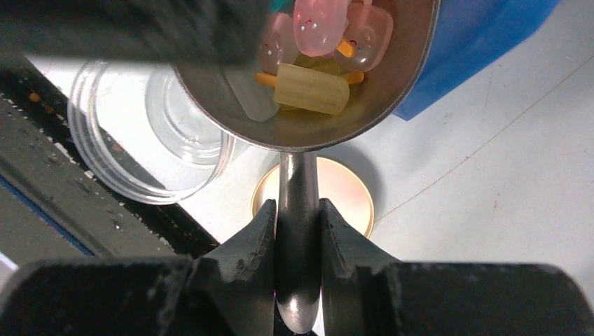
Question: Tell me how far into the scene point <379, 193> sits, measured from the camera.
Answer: The camera is 0.213 meters from point <379, 193>.

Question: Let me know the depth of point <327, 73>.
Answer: 0.107 meters.

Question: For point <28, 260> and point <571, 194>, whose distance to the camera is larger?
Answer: I'd go with point <28, 260>.

